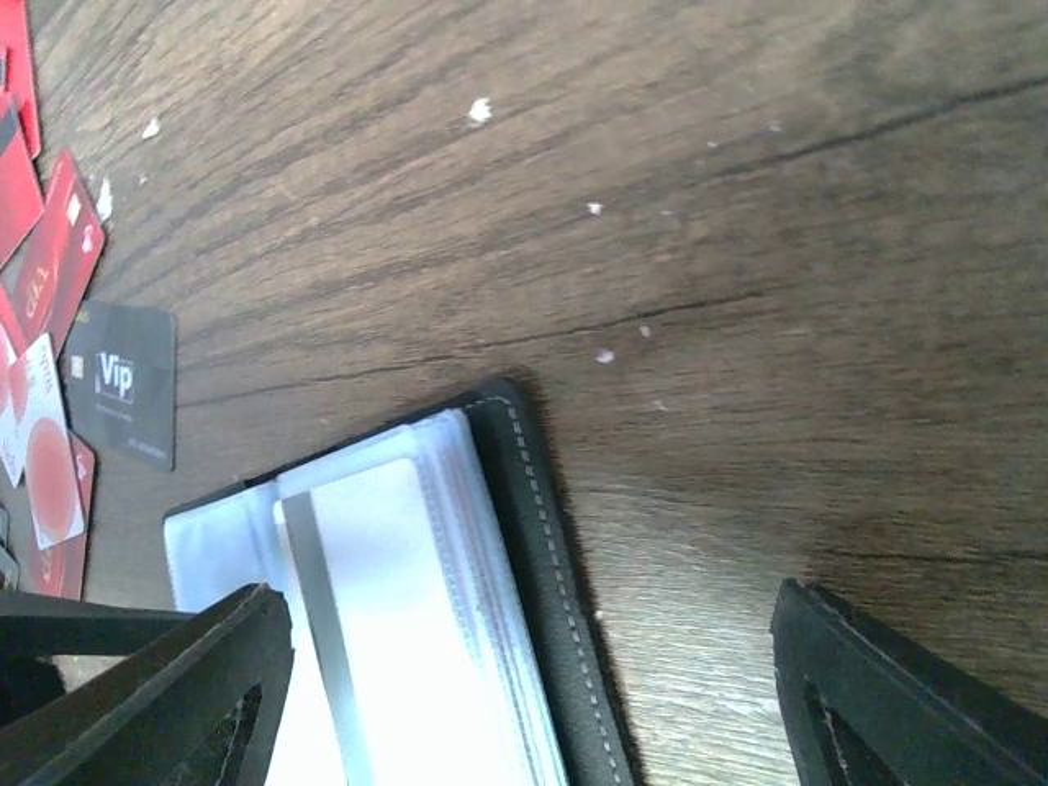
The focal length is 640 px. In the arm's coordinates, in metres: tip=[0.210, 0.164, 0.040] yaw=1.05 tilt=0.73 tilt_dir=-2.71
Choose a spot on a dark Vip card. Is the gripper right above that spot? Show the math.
Dark Vip card: pixel (118, 364)
Where the gripper would land: (622, 574)
Offset right in the picture ≈ -0.201 m
Offset up in the picture ≈ 0.039 m
Picture right, in the arm's axes = (cos(yaw), sin(yaw)) = (cos(1.05), sin(1.05)) = (0.498, 0.867)
Picture up, in the arm's axes = (-sin(yaw), cos(yaw)) = (-0.867, 0.498)
Move = offset right * picture right + offset up * picture up = -0.201 * (0.498, 0.867) + 0.039 * (-0.867, 0.498) = (-0.134, -0.155) m
Goal = tip + move = (0.210, 0.164) + (-0.134, -0.155) = (0.076, 0.009) m
Distance to move = sqrt((-0.134)^2 + (-0.155)^2) = 0.205 m
Lined up (within 0.02 m)? 0.205 >= 0.02, so no
